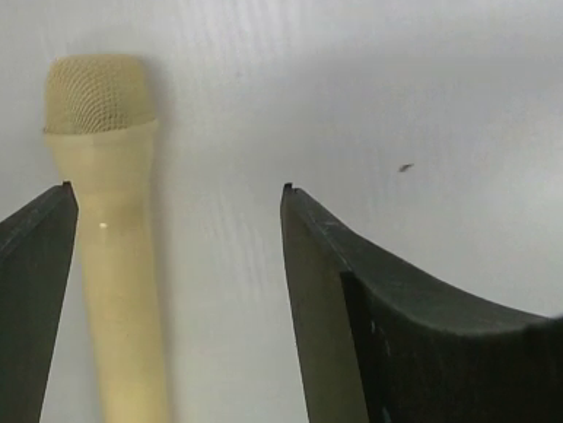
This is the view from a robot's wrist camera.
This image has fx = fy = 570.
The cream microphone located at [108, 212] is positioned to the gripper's left.
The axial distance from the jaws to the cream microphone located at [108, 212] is 0.044 metres.
